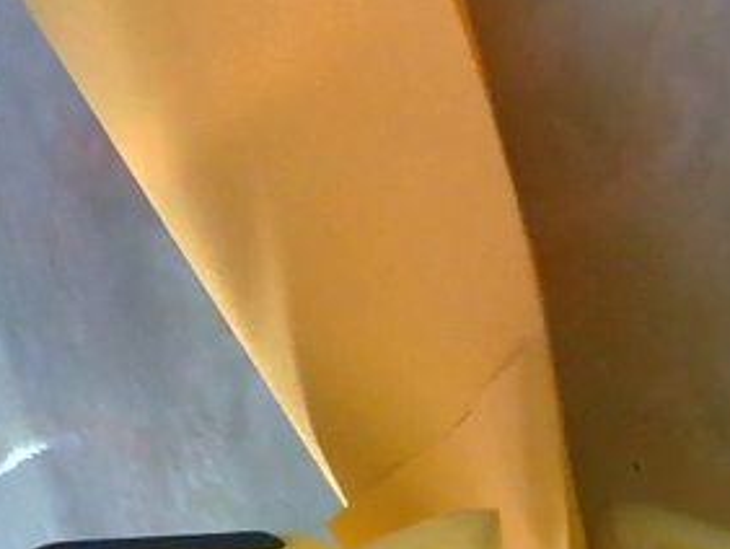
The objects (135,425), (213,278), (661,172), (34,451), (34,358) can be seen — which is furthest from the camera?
(34,451)

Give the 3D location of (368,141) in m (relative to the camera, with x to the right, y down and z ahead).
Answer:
(0.001, -0.016, 0.123)

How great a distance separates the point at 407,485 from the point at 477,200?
0.050 m

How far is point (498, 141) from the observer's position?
0.349 ft

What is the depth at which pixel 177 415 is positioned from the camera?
0.235 metres

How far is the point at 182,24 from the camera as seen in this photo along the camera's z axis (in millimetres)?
149

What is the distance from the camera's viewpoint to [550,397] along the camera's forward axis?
0.111m

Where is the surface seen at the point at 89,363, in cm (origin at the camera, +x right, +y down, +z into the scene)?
(-7.0, 2.2, 28.0)

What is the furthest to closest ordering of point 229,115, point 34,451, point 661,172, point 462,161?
point 34,451, point 229,115, point 462,161, point 661,172

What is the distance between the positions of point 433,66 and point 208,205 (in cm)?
6.3

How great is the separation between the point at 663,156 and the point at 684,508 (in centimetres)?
3.9

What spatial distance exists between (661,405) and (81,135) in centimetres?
15.6

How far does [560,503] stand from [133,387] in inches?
6.48

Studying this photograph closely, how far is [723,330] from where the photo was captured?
91mm

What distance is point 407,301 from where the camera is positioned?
12.9cm

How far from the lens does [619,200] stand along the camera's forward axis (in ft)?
0.316

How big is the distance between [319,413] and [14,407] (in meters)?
0.258

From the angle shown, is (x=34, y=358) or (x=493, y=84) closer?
(x=493, y=84)

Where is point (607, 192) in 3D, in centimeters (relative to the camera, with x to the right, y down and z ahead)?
(2.4, -0.8, 9.7)

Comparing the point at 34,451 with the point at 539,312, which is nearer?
the point at 539,312

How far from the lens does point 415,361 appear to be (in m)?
0.132

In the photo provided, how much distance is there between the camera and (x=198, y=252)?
0.568ft

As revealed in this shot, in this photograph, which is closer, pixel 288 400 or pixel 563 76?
pixel 563 76
